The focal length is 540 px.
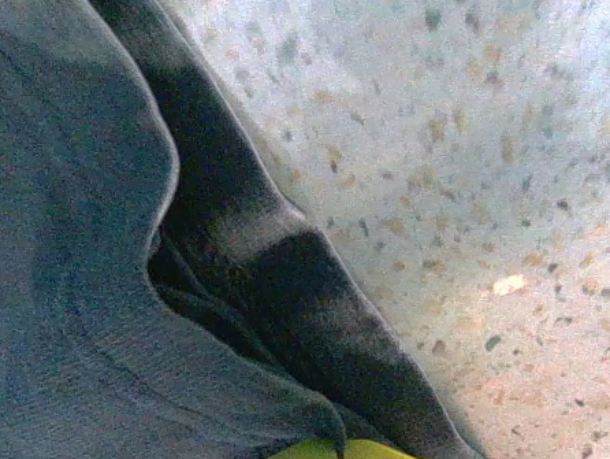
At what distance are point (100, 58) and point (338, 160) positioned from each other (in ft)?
0.123

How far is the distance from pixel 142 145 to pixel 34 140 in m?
0.019

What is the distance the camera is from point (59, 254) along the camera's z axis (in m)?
0.094

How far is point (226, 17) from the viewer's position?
0.080 m

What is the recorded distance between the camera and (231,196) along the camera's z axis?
87mm

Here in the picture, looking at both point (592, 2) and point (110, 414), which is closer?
point (592, 2)

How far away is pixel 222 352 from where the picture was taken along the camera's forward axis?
90 millimetres

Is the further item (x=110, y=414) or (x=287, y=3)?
(x=110, y=414)

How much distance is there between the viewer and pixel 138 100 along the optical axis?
8.1 centimetres

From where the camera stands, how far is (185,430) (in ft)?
0.320

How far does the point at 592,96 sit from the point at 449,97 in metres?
0.019

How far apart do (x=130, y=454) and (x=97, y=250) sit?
0.136ft

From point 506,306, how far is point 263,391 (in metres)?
0.044

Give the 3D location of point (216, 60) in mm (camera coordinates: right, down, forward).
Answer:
(-13, -25, 83)

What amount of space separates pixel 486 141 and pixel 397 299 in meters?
0.031

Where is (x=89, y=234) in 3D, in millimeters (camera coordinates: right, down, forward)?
(-36, 1, 91)

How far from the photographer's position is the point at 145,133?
3.21 inches

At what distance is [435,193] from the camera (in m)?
0.083

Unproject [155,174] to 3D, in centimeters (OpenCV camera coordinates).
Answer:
(-2.3, -0.8, 8.3)

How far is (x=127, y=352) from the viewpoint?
0.305 ft
